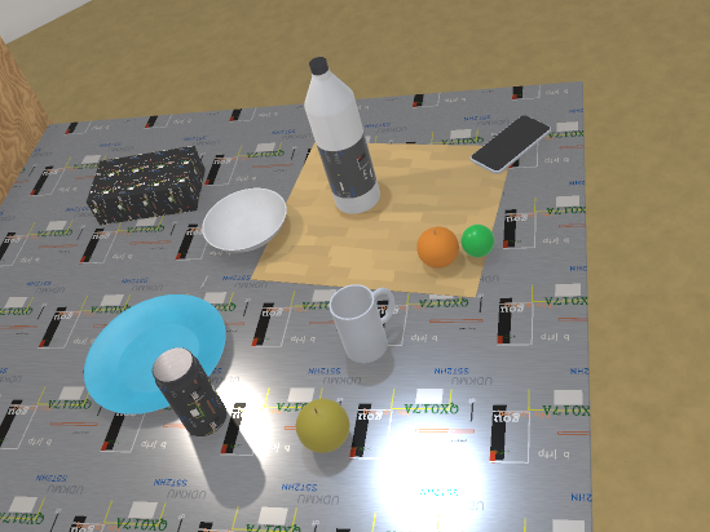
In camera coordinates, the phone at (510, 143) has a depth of 5.5 feet.
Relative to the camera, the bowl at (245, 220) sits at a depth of 5.6 feet.
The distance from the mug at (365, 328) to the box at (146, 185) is 2.1 feet.
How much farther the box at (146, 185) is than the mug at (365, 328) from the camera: 1.3 feet.
